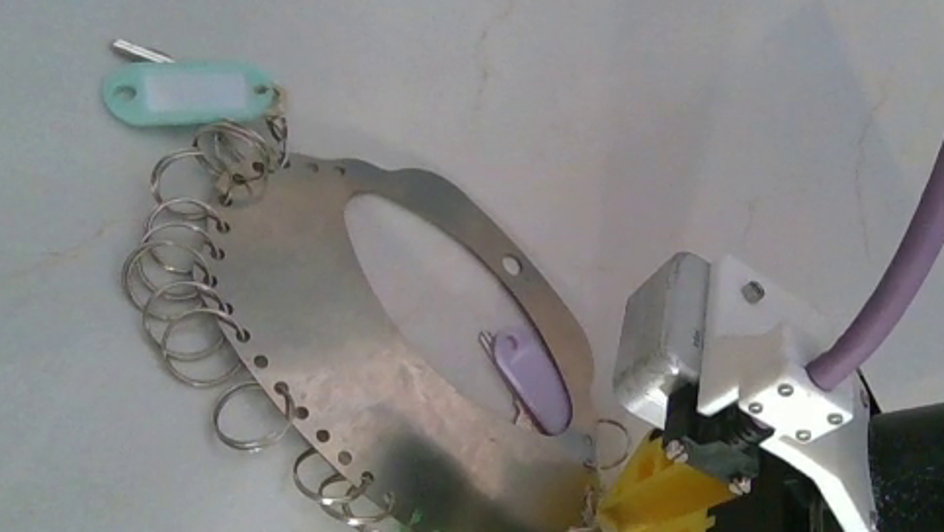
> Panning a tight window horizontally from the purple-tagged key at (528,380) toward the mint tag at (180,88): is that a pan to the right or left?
Left.
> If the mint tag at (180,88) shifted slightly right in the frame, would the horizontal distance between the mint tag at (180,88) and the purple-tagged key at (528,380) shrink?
Yes.
